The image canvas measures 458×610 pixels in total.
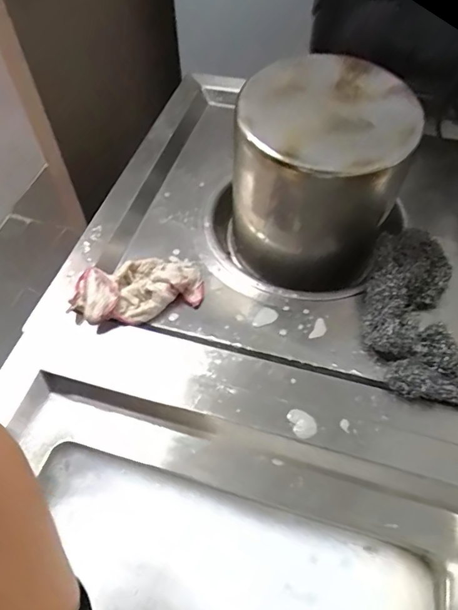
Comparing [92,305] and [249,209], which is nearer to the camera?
[92,305]

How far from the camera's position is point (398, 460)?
1.492 feet

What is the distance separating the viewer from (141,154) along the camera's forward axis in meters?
0.73

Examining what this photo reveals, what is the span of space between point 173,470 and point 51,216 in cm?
132.2

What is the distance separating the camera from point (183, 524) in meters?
0.47

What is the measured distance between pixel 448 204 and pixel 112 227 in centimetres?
53.4

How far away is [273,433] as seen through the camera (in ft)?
1.55

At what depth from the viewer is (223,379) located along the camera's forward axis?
0.51 meters

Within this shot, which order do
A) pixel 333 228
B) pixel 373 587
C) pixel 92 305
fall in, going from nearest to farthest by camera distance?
pixel 373 587
pixel 92 305
pixel 333 228

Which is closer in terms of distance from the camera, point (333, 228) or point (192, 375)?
point (192, 375)

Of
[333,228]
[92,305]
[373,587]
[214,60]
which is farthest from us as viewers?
[214,60]

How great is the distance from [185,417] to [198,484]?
0.227ft

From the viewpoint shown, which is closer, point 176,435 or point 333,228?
point 176,435

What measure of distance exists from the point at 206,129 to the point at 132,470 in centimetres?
59.0

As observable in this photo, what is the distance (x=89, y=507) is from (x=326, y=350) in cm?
31.2

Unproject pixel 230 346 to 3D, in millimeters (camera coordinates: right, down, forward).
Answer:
(2, 49, 554)

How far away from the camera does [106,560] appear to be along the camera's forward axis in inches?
18.32

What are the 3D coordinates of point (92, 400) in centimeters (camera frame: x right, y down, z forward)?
(-14.7, 10.3, 50.5)

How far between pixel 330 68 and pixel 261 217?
19.7 cm

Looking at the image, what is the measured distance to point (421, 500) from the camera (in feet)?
1.47

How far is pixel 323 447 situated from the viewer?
1.515 ft

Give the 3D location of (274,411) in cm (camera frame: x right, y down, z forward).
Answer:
(4.8, 11.0, 48.4)

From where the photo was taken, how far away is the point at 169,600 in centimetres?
44.7
